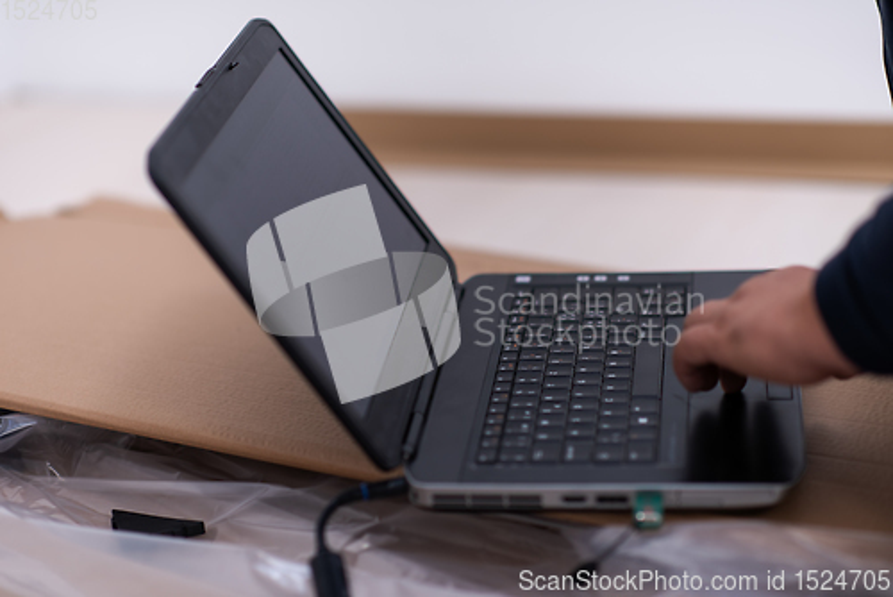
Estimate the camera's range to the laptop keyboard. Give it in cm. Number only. 82.3
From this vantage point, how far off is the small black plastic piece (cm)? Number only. 83.1
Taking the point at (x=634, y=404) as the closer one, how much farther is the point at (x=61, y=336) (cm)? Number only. 18.2
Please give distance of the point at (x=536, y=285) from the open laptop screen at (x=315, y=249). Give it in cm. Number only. 20.8
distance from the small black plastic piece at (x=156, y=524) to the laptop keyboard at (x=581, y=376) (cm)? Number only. 29.9
